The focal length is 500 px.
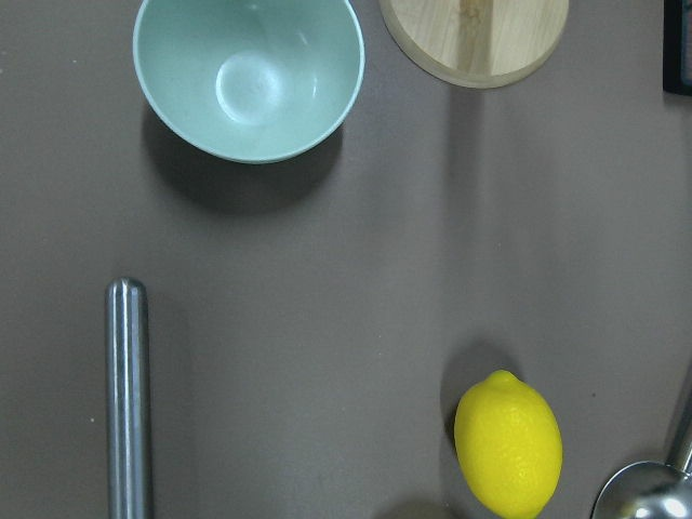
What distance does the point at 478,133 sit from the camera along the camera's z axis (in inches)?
14.64

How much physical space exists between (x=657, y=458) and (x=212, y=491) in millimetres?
323

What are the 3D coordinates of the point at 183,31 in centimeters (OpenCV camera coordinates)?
(-10.4, -14.4, 31.8)

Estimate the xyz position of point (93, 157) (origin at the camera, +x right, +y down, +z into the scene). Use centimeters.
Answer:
(-16.8, -6.7, 33.1)

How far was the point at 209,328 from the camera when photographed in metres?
0.332

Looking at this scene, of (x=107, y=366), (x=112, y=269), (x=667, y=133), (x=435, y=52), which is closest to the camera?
(x=107, y=366)

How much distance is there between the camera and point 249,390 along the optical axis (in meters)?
0.333

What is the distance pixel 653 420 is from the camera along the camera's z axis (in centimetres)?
37.3

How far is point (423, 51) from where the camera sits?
0.362 meters

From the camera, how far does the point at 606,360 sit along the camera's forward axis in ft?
1.219

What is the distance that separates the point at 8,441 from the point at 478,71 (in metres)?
0.401

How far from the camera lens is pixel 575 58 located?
1.276 ft

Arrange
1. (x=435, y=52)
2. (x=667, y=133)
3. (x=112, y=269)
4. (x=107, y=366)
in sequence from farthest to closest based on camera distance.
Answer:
(x=667, y=133) > (x=435, y=52) > (x=112, y=269) > (x=107, y=366)

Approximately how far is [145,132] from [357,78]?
0.148 meters

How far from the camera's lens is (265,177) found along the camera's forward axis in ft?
1.137

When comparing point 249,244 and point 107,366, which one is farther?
point 249,244

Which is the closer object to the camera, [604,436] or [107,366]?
[107,366]

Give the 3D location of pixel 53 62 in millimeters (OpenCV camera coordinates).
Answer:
(-196, -131, 332)

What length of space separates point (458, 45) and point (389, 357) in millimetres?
231

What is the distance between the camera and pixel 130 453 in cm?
30.1

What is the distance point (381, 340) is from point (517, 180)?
0.157 meters

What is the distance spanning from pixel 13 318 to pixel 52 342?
2.8cm
